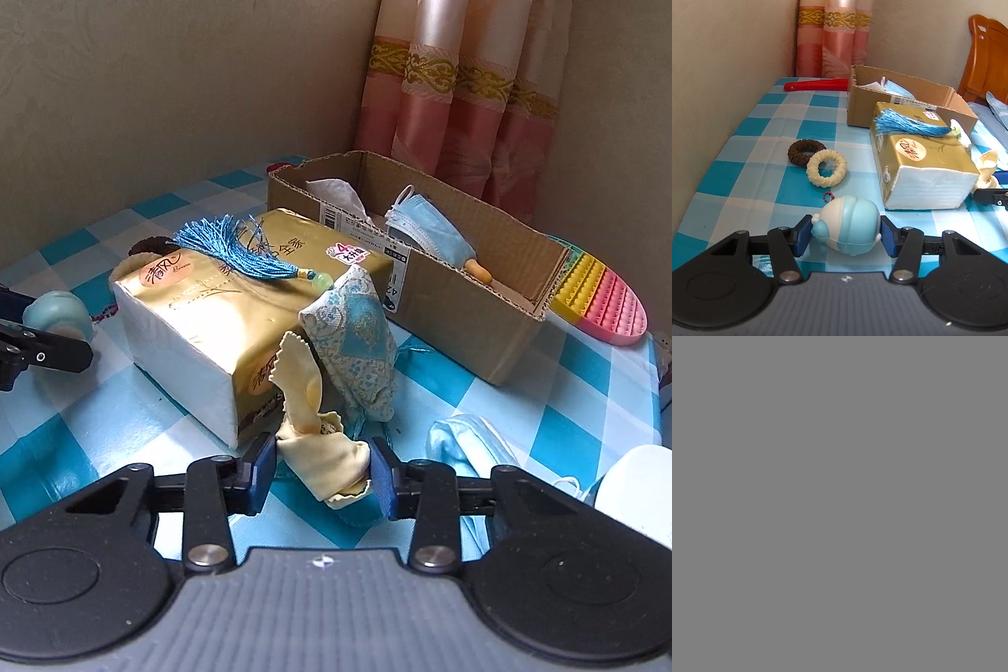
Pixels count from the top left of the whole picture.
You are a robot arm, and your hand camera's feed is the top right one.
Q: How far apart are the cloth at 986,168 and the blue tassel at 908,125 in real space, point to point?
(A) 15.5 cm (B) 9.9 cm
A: (B)
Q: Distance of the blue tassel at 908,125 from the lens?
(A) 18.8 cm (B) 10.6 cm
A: (A)
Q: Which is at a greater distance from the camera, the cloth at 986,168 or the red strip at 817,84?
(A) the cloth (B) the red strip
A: (B)
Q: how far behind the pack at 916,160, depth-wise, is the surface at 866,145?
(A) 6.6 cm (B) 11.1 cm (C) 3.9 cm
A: (B)
